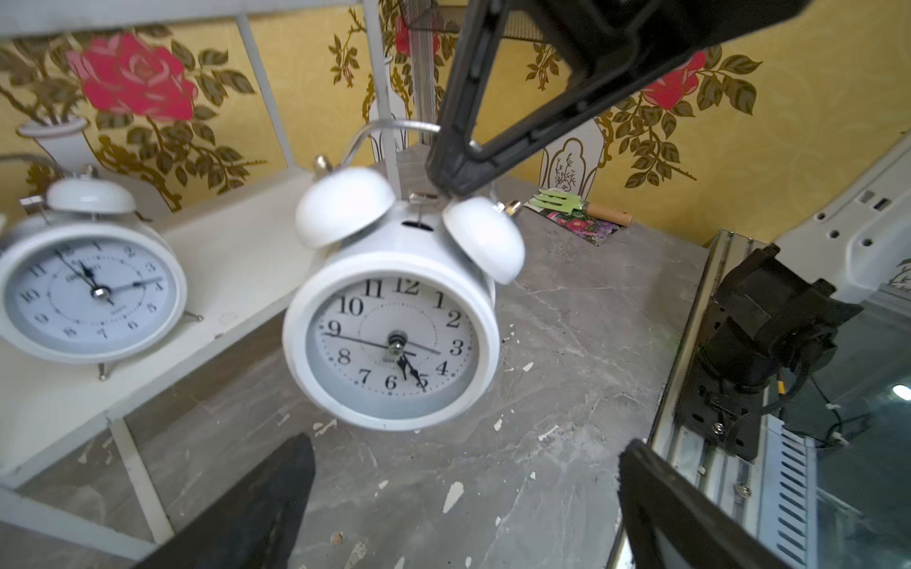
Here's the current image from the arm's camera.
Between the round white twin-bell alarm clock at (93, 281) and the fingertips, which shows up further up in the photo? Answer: the round white twin-bell alarm clock at (93, 281)
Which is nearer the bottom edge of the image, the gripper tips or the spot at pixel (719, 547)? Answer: the spot at pixel (719, 547)
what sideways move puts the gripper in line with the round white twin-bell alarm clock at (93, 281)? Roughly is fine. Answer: 20 cm to the left
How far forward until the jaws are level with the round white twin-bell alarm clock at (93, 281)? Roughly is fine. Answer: 9 cm
